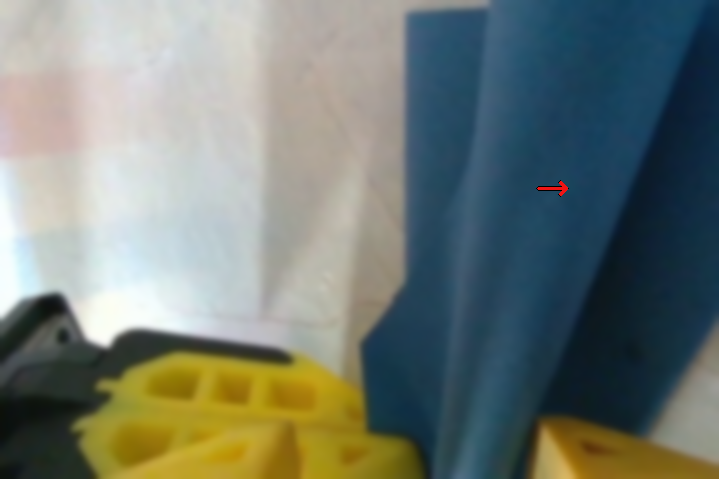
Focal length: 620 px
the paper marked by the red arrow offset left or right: right: 0.8 inches
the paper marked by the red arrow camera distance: 3.2 inches
